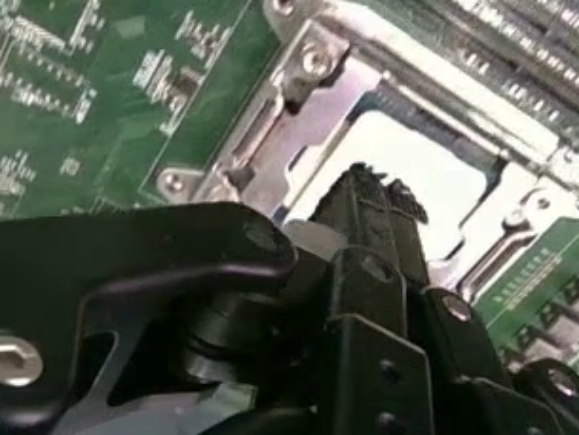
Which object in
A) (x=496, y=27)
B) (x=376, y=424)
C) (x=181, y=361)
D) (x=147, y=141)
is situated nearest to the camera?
(x=376, y=424)

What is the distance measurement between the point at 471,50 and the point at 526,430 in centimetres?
11.0

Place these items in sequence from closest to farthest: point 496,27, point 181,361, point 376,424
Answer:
point 376,424 → point 181,361 → point 496,27

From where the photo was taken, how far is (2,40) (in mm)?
186

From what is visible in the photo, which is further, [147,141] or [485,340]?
[147,141]

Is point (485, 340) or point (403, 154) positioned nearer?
point (485, 340)

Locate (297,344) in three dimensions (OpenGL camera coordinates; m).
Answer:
(0.001, -0.019, -0.111)

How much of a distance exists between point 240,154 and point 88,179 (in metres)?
0.044

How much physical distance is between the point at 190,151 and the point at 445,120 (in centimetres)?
6.5

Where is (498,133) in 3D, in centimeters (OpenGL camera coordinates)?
(5.2, 2.1, -18.7)

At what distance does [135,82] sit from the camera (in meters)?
0.189

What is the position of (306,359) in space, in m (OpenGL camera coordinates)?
(0.002, -0.019, -0.100)

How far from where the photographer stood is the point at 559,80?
18.0 centimetres

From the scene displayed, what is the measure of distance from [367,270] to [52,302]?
0.055 metres

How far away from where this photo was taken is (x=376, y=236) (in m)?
0.136

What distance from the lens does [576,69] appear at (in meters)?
0.178

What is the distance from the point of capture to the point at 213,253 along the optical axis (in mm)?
102

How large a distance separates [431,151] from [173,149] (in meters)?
0.066

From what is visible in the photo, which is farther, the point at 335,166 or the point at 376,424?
the point at 335,166

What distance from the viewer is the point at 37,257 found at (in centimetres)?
8.5

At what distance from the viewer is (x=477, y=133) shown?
7.37 inches

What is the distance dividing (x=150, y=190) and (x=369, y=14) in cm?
7.4

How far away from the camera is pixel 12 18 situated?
18.3 cm
